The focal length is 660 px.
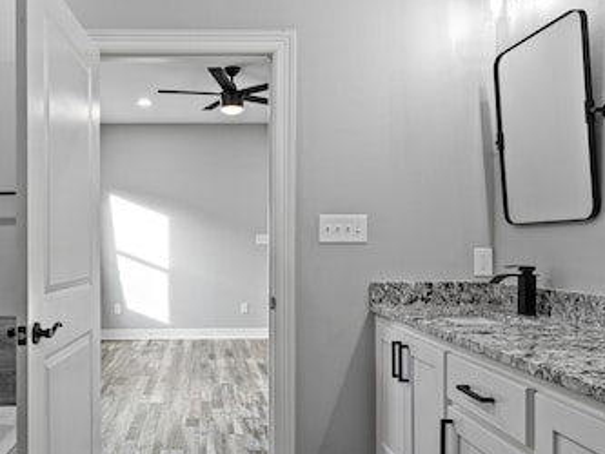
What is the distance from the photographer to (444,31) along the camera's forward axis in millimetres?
2937

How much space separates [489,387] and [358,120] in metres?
1.42

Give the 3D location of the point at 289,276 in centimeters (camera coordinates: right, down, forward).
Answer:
(-6, 21, 278)

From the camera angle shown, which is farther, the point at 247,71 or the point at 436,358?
the point at 247,71

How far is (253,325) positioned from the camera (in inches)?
307

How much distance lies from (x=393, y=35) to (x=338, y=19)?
241mm

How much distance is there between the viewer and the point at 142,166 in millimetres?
7586

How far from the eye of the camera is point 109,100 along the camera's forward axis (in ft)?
20.9

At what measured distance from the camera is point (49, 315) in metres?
1.93

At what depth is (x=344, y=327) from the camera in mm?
2850

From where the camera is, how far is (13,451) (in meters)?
1.95

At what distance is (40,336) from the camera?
1.81 meters

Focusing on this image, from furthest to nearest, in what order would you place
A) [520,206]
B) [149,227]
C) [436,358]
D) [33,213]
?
[149,227], [520,206], [436,358], [33,213]

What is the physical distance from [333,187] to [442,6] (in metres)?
0.90

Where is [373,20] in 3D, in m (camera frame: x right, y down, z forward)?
(0.29, -0.87, 2.89)

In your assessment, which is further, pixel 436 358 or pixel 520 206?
pixel 520 206

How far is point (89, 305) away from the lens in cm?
245

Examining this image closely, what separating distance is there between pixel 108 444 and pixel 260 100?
3.19m

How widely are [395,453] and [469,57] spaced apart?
1672mm

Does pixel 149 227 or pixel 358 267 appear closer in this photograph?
pixel 358 267

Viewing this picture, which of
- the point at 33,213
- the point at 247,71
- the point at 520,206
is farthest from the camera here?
the point at 247,71

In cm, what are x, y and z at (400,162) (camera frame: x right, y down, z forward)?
(41, -27, 289)

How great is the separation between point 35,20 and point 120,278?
19.6 feet
